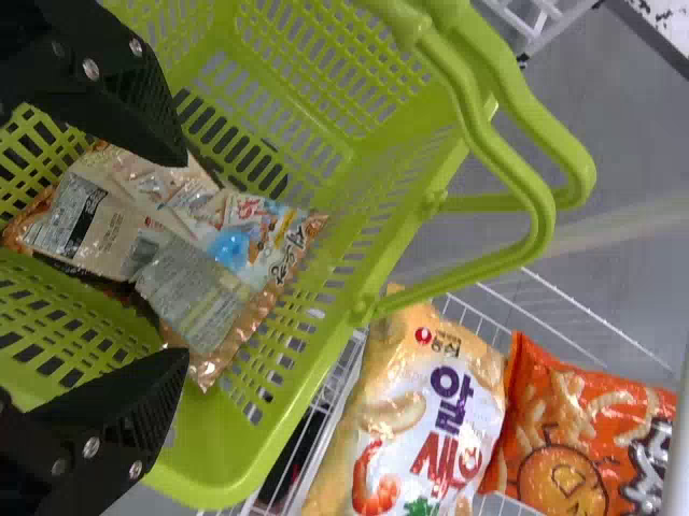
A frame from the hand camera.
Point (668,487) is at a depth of 17.3cm.
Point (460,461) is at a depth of 36.2cm.
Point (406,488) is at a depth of 33.3cm.
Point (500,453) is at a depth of 40.7cm.
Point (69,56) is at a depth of 10.5cm.
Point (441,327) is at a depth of 38.7cm.
